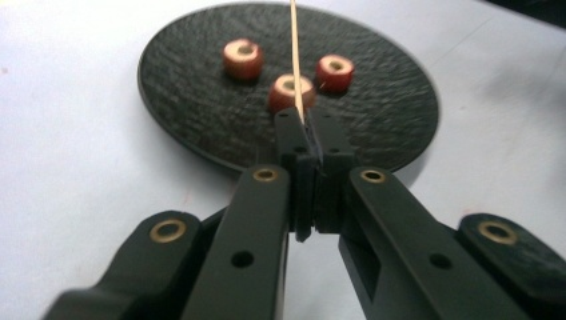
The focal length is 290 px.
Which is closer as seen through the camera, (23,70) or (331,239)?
(331,239)

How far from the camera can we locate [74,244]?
0.132m

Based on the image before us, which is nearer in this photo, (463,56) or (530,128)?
(530,128)

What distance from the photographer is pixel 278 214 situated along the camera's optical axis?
0.066 metres

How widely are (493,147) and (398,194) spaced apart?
0.194 metres

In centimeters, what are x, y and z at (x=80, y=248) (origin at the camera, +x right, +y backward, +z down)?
(-9.2, -13.1, 4.1)

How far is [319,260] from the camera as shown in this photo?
14.3 centimetres

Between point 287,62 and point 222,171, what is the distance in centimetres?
11.6

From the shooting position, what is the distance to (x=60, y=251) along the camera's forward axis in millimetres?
130

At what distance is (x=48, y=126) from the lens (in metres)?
0.175

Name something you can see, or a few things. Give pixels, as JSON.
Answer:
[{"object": "skewer", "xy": [297, 60]}]

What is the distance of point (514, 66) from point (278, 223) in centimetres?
36.7

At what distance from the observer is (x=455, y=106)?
244mm

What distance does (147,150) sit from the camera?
173 millimetres

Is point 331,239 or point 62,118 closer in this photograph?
point 331,239

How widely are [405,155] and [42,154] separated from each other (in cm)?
20.5

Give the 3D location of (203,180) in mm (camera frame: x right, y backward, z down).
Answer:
(-45, -164, 12)

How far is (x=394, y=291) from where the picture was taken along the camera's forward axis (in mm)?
56
